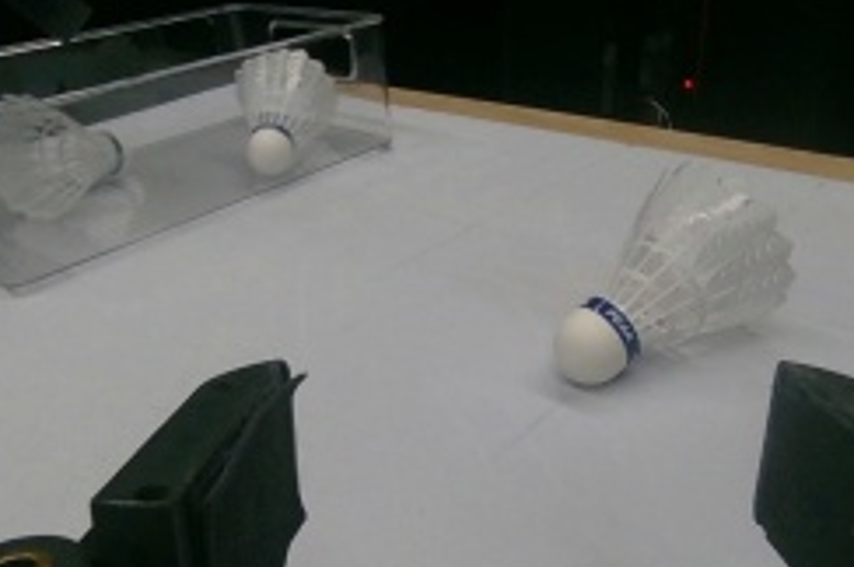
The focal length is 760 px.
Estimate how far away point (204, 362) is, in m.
0.286
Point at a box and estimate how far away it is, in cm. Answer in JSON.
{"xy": [183, 180], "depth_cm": 38.9}
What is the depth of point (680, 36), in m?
1.796
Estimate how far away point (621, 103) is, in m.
1.785
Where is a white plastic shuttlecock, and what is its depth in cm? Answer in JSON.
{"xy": [50, 159], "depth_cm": 33.2}
